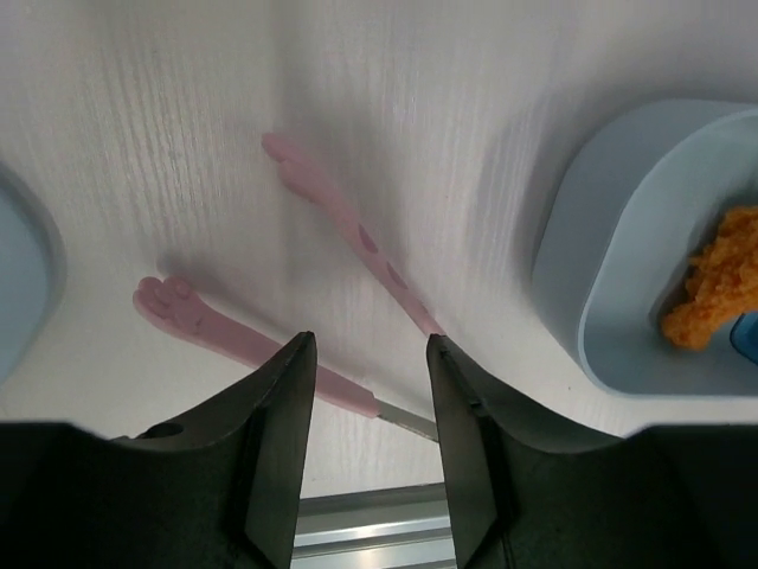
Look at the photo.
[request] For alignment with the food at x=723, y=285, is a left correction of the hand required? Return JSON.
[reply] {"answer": false}
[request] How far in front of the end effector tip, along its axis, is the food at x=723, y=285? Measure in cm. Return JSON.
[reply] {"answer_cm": 3.3}
